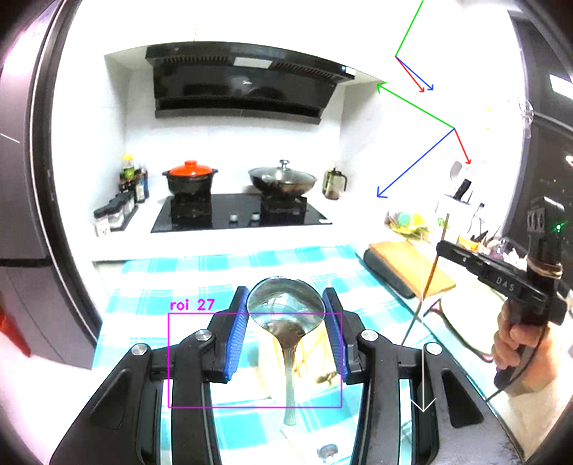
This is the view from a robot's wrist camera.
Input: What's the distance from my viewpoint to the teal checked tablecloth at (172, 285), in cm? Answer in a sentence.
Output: From the viewpoint of this photo, the teal checked tablecloth at (172, 285) is 56.9cm away.
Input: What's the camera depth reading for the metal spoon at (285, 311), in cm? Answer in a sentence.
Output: The camera is separated from the metal spoon at (285, 311) by 10.4cm.
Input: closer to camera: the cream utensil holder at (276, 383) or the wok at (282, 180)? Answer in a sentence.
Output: Looking at the cream utensil holder at (276, 383) and the wok at (282, 180), what sits nearer the lens is the cream utensil holder.
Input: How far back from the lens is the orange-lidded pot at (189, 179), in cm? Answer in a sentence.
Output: In this image, the depth of the orange-lidded pot at (189, 179) is roughly 79.8cm.
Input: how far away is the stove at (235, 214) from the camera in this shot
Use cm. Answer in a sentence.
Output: From where the picture was taken, the stove at (235, 214) is about 85.1cm away.
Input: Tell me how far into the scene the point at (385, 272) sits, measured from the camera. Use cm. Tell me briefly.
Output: From the lens, the point at (385, 272) is about 67.7cm away.
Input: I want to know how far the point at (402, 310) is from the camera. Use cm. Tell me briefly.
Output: The point at (402, 310) sits 58.0cm from the camera.
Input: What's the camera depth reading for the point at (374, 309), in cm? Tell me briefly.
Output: The camera is separated from the point at (374, 309) by 57.9cm.
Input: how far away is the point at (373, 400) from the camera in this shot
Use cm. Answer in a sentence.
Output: From the viewpoint of this photo, the point at (373, 400) is 4.5cm away.
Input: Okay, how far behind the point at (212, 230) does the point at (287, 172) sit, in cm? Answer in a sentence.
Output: The front-to-back separation from the point at (212, 230) back to the point at (287, 172) is 18.2cm.
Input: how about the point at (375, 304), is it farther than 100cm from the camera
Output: nope
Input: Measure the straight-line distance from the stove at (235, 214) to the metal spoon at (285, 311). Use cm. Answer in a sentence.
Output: Going straight from the stove at (235, 214) to the metal spoon at (285, 311) covers 78.1cm.
